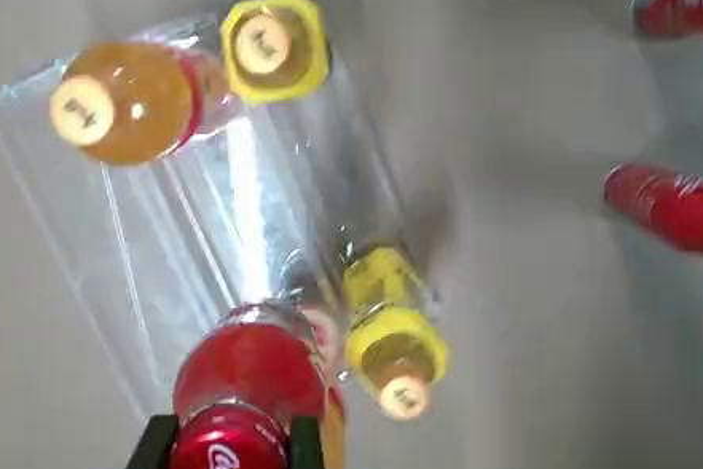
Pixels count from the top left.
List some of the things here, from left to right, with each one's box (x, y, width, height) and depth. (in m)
orange juice bottle: [49, 41, 174, 125]; 0.273 m
yellow capped bottle: [343, 246, 107, 174]; 0.404 m

